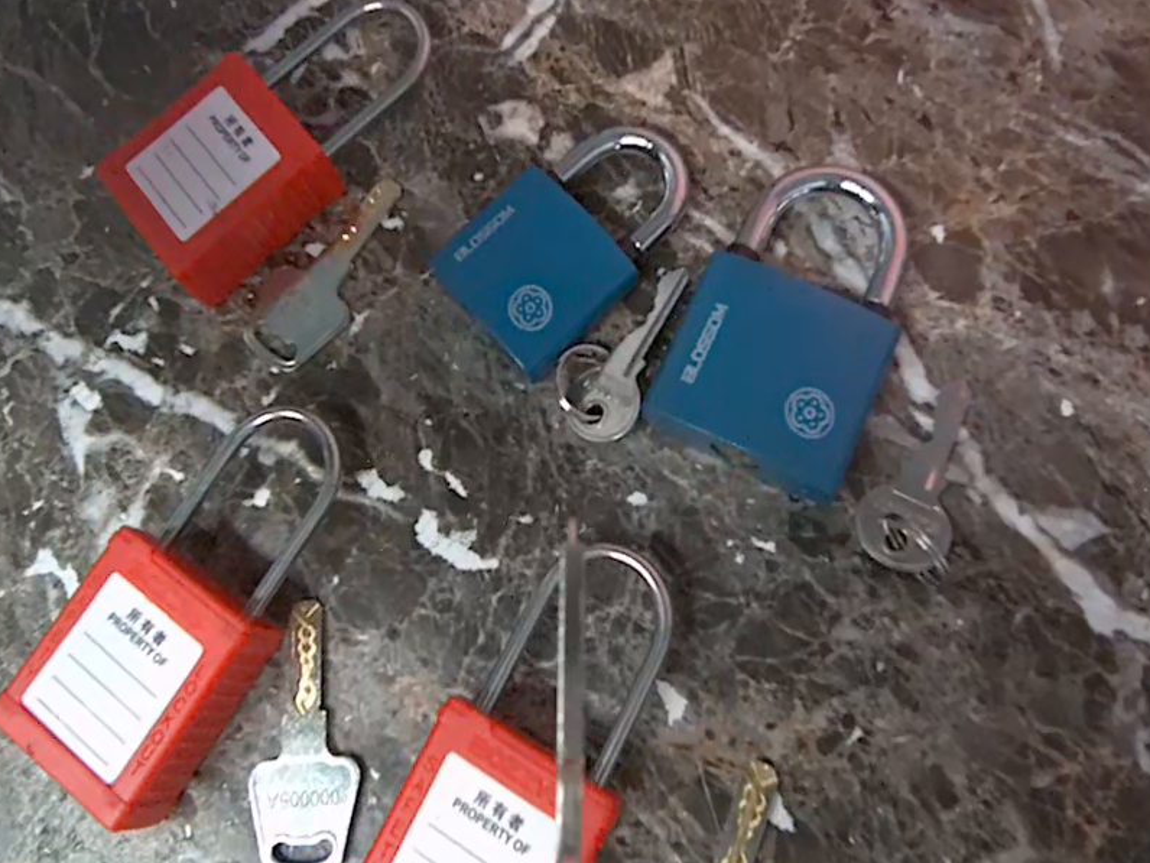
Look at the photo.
- Relative to the long-shackled red padlock at (120, 706), how far left/right, up/down and forward/back is the blue padlock at (785, 350), using the camera's directions?
- right 13.8 cm, up 6.8 cm and forward 0.8 cm
- Is the long-shackled red padlock at (120, 706) too wide to fit between gripper fingers that open to 8 cm? (Y/N)
- N
